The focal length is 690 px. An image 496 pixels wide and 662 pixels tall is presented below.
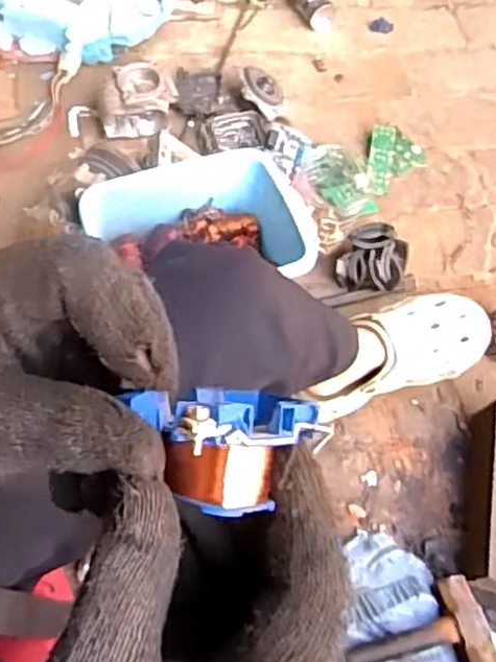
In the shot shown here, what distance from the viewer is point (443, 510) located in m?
0.904

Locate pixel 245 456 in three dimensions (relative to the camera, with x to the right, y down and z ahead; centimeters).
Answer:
(-0.2, 3.5, 20.0)

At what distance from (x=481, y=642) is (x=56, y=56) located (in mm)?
1016

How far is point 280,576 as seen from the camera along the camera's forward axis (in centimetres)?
20.3

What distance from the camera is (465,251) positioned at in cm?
108.0

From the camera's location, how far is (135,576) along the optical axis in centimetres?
19.1

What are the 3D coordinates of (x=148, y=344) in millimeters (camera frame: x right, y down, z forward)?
(-31, 3, 203)

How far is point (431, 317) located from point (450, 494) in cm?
22.2

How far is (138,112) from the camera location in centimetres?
105.0

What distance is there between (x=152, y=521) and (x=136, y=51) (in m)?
1.136

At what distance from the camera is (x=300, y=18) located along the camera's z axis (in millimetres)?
1244

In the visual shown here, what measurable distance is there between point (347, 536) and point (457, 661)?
17.0 cm

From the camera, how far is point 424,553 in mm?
874

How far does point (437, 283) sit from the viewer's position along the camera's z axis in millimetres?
1048

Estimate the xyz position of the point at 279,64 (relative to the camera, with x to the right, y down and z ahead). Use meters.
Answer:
(0.046, -0.467, 1.187)

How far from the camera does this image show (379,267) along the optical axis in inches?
38.72

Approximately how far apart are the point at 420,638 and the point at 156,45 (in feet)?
3.239

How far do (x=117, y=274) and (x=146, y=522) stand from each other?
7.3cm
